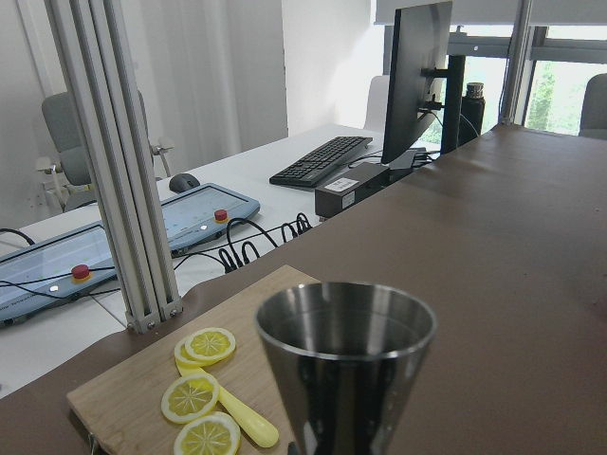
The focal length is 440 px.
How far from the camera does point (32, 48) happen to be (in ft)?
6.669

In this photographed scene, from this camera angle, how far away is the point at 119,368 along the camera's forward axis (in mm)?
492

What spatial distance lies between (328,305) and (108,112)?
34.0 cm

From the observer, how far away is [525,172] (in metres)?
1.003

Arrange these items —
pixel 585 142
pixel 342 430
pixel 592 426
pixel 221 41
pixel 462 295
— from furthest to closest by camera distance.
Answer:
pixel 221 41
pixel 585 142
pixel 462 295
pixel 592 426
pixel 342 430

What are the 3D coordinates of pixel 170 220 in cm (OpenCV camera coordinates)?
(-31.0, -2.3, 102.4)

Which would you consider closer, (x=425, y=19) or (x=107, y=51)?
(x=107, y=51)

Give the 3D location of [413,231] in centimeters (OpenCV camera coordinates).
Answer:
(19.4, 0.3, 77.8)

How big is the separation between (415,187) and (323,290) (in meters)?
0.763

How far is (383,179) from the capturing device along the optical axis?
115.3 centimetres

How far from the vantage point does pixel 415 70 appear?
1004 mm

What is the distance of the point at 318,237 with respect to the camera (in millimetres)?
773

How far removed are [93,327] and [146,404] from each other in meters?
0.354

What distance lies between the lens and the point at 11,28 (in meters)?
1.957

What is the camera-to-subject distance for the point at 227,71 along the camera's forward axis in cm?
245.0

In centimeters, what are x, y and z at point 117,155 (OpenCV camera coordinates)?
(-19.8, -7.9, 46.7)

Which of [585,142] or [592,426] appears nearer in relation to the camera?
[592,426]

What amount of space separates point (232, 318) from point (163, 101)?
236.7 cm

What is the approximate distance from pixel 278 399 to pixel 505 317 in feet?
1.036

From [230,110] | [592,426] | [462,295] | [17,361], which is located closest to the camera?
[592,426]

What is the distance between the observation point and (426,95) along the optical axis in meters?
1.126

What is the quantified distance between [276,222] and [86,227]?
1.400ft

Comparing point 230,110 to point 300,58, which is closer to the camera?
point 300,58
